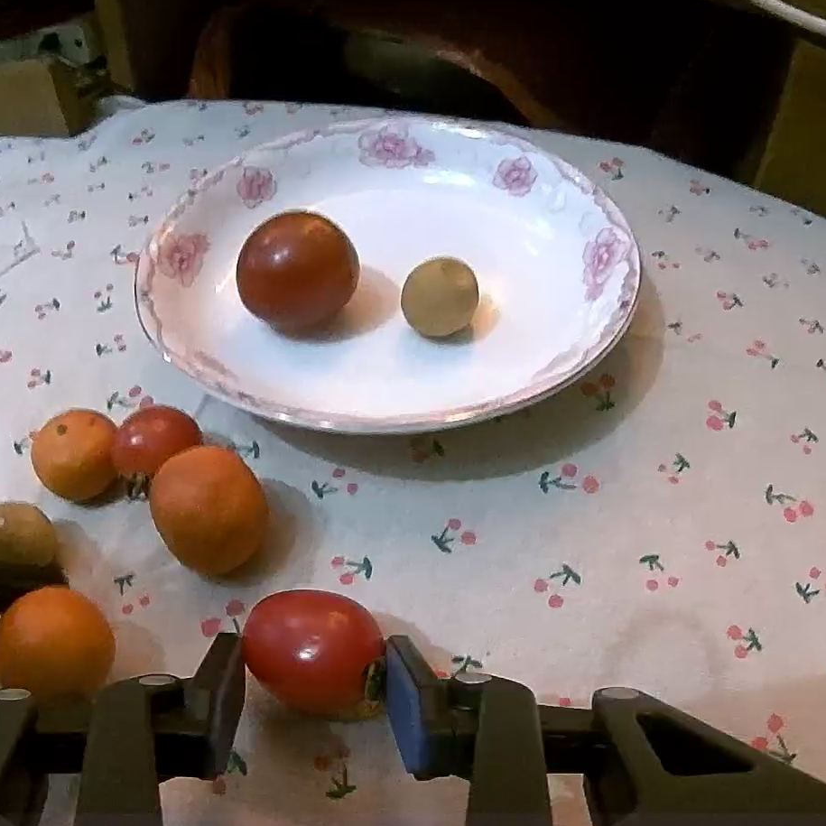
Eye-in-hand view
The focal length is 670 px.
Query: If the dull tan-brown round fruit located at <439, 298> were turned to face the small red tomato located at <157, 440>, would it be facing to the right or left in the photo?
Result: Left
Query: A curtain drawn across the picture starting from the left side would cover which first, the dark red tomato located at <299, 271> or the dull tan-brown round fruit located at <439, 298>?
Result: The dark red tomato
Query: If the dull tan-brown round fruit located at <439, 298> and the glossy red tomato located at <312, 648> swapped places, would the dull tan-brown round fruit located at <439, 298> end up farther from the camera than it is now?
Result: No
Query: Consider two statements: the small red tomato located at <157, 440> is to the right of the glossy red tomato located at <312, 648>, and the small red tomato located at <157, 440> is to the left of the glossy red tomato located at <312, 648>. Which statement holds, the second claim or the first claim?
Result: The second claim
Query: Suppose you skip the dull tan-brown round fruit located at <439, 298> except when it is farther from the camera than the glossy red tomato located at <312, 648>. Do you skip the dull tan-brown round fruit located at <439, 298>?
Result: No
Query: If y coordinates were measured upward from the bottom edge of the photo, which of the dull tan-brown round fruit located at <439, 298> or the small red tomato located at <157, 440> would have the smaller y?
Result: The small red tomato
